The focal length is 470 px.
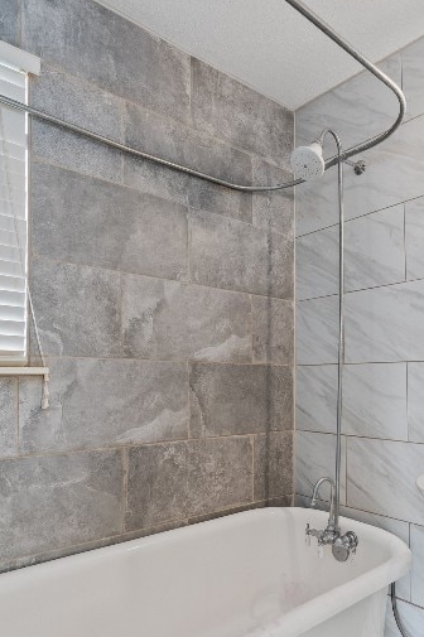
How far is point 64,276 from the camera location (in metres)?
1.63

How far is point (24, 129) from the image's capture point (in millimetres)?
1627

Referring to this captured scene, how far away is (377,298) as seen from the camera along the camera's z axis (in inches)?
74.9

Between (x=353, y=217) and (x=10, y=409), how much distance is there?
1.53 meters

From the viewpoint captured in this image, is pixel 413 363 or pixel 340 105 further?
pixel 340 105

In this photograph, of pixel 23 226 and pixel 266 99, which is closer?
pixel 23 226

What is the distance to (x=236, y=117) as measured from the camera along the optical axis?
7.21 ft

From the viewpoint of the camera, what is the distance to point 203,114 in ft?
6.84

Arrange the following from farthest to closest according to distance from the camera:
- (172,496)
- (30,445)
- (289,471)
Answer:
(289,471) > (172,496) > (30,445)

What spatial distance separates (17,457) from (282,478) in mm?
1190

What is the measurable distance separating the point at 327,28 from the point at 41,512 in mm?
1612

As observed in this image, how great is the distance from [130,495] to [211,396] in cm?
50

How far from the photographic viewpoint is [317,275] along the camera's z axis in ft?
7.21

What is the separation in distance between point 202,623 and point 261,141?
2.05 metres

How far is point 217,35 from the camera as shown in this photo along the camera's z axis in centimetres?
197

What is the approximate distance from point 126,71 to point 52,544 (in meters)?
1.68

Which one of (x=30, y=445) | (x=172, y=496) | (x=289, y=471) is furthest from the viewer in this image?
(x=289, y=471)

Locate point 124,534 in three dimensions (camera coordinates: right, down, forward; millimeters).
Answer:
(-314, 776, 1639)

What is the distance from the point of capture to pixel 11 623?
4.20 ft

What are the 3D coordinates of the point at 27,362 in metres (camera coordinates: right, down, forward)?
(-0.58, 0.15, 1.54)

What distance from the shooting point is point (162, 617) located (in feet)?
5.03

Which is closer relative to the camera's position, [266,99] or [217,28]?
[217,28]

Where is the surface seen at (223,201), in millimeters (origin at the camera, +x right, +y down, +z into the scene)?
(58, -492, 2100)
